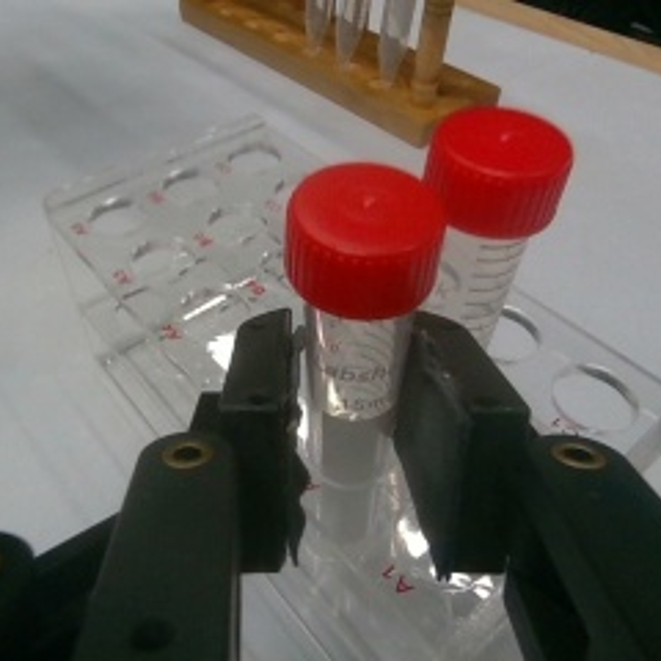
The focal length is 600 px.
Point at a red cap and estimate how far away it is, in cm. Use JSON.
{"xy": [364, 224], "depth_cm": 6.2}
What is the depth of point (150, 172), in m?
0.184
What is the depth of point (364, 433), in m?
0.088
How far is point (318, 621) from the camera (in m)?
0.161
